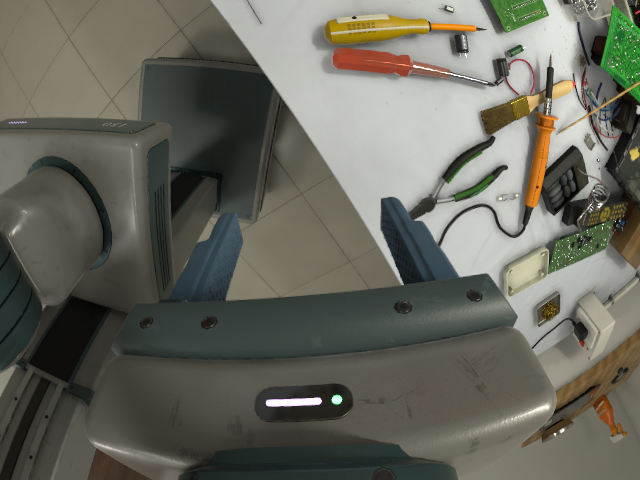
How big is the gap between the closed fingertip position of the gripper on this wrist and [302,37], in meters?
0.209

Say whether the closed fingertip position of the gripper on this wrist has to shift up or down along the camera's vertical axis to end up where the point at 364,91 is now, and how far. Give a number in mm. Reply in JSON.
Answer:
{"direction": "up", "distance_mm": 145}

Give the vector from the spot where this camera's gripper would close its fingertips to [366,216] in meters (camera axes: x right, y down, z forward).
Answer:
(0.064, -0.018, 0.197)

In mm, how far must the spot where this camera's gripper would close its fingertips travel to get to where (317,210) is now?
1043

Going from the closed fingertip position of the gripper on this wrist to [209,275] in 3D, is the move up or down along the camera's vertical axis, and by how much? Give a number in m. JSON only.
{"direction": "down", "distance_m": 0.026}

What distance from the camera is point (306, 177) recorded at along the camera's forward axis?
112.1cm

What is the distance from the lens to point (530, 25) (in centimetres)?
22.2

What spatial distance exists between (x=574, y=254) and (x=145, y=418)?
2.009 feet

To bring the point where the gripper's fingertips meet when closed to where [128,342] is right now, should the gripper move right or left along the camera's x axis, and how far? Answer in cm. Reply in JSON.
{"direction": "left", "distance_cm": 4.7}

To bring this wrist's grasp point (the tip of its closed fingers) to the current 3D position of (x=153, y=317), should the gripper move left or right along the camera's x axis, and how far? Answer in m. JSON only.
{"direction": "left", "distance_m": 0.042}

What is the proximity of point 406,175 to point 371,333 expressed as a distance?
30.0 centimetres

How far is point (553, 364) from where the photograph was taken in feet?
1.985

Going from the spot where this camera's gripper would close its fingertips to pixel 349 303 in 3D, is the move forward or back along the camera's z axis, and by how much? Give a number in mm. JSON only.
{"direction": "back", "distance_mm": 89}

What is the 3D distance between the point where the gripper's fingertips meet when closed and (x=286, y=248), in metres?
1.142

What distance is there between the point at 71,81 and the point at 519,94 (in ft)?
4.895

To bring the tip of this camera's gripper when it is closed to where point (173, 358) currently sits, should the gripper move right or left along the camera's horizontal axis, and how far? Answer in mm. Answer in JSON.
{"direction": "left", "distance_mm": 31}

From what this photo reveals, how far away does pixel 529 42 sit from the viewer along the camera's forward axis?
0.770ft

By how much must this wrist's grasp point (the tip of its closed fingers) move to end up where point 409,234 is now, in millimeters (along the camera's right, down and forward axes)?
(44, 9, -41)

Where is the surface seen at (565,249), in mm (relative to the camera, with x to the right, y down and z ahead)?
(429, 17, 386)

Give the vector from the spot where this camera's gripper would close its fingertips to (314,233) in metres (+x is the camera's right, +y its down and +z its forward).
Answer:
(-0.018, -0.017, 1.096)
